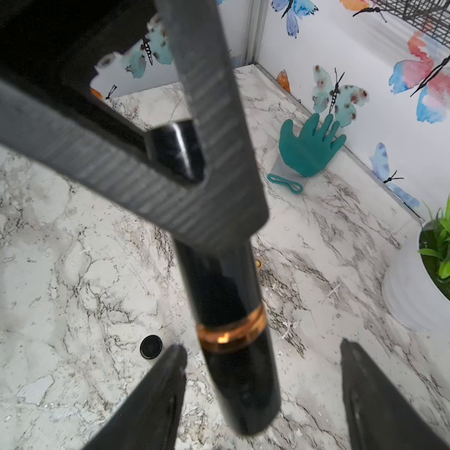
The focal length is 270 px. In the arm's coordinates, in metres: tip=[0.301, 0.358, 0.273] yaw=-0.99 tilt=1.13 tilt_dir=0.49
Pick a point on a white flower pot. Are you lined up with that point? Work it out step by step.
White flower pot: pixel (419, 306)
Where the gripper would land if lowered vertically: (257, 360)
Gap right in the image: about 0.234 m
Gap up in the image: about 0.095 m
Image right, in the arm's axes = (cos(yaw), sin(yaw)) = (cos(-0.99), sin(-0.99)) = (0.549, -0.836)
Image up, in the arm's axes = (-sin(yaw), cos(yaw)) = (0.836, 0.549)
Move = gap right * image right + gap up * image up = 0.234 * (0.549, -0.836) + 0.095 * (0.836, 0.549) = (0.208, -0.143) m
Goal = tip + move = (0.301, 0.358) + (0.208, -0.143) = (0.509, 0.215) m
Distance to move = sqrt(0.208^2 + (-0.143)^2) = 0.252 m
Lined up (within 0.02 m)? 0.252 >= 0.02, so no
